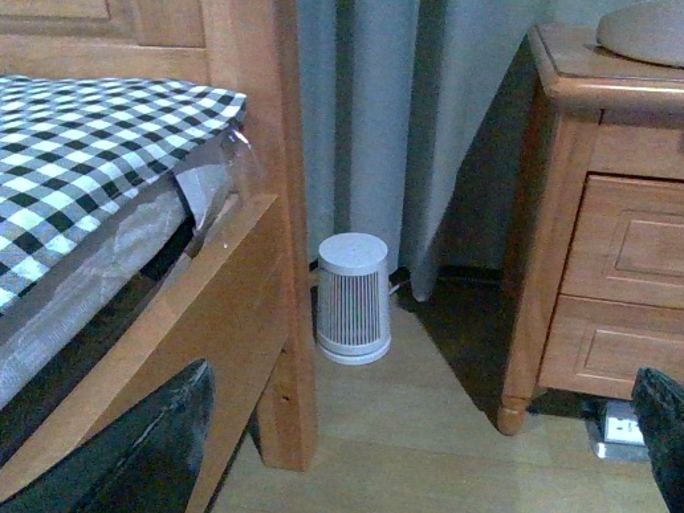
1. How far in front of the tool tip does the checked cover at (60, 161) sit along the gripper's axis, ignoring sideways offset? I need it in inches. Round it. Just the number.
7
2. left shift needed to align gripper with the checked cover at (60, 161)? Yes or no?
Yes.
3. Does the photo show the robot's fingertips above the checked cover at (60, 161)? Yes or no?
No.
